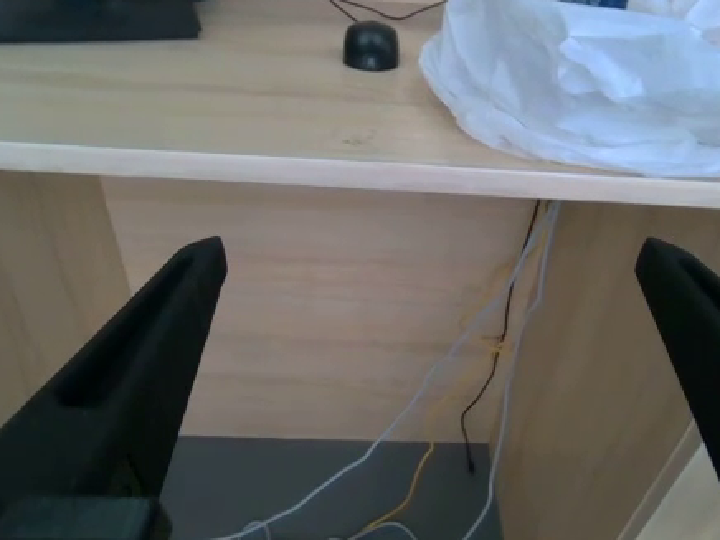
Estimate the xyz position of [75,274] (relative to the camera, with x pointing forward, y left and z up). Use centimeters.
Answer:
(78.5, 40.8, -0.7)

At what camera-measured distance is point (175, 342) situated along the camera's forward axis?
101mm

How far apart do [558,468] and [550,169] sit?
24.00 inches

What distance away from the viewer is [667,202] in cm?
34.2

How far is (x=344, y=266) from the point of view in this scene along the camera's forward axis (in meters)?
0.923

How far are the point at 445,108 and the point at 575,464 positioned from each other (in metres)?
0.565

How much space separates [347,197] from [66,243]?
40.2cm

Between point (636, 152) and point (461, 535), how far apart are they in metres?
0.970

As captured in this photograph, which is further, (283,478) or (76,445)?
(283,478)

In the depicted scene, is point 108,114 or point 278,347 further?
point 278,347

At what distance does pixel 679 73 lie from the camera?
0.805ft

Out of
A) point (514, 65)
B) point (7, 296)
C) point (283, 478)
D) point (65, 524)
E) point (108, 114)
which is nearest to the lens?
point (65, 524)

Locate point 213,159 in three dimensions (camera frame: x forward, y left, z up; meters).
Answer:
(0.342, 0.092, 0.069)

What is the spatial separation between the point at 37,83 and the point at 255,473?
919mm

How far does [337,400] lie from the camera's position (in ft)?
3.783

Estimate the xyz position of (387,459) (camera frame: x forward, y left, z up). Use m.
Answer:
(1.156, -0.056, -0.413)

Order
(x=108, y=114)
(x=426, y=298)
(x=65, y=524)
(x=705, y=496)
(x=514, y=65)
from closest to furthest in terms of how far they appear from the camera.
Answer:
(x=65, y=524)
(x=514, y=65)
(x=108, y=114)
(x=705, y=496)
(x=426, y=298)

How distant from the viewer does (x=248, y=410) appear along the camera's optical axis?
3.925 ft

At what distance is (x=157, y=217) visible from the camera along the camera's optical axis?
2.873 feet

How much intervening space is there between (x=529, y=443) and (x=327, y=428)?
0.479 m

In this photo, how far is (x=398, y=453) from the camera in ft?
3.818

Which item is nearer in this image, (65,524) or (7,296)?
(65,524)

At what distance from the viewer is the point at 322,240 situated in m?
0.891
